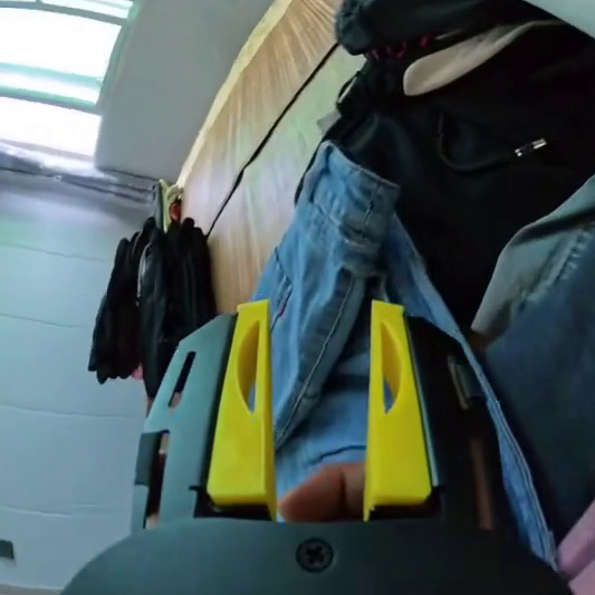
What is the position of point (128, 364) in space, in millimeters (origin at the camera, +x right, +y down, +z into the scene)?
(-737, 276, 1239)

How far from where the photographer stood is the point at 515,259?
6.57 inches

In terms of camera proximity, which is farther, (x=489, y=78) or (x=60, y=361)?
(x=60, y=361)

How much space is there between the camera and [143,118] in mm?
2061

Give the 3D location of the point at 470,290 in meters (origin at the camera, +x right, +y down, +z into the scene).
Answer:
(0.124, -0.007, 0.204)

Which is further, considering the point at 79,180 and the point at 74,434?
the point at 79,180

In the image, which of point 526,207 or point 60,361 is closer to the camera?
point 526,207

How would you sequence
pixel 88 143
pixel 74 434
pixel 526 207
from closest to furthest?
pixel 526 207, pixel 74 434, pixel 88 143

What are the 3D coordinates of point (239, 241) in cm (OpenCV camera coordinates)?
(-12.7, -12.2, 67.2)

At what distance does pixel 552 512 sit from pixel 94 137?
322.3 centimetres

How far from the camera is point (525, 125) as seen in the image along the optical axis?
0.182 metres

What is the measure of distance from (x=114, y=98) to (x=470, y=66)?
260.1cm

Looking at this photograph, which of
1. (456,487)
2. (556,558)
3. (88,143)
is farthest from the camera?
(88,143)

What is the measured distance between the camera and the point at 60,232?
226.7cm

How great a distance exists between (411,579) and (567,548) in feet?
0.544

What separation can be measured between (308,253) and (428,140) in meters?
0.161

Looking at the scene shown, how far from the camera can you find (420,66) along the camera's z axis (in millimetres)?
252

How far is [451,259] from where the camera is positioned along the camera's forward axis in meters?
0.222

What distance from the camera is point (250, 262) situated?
1.955ft

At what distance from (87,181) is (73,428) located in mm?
2010

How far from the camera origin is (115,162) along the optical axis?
2354mm

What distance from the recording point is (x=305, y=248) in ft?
0.965

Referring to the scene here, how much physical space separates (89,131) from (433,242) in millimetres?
3031
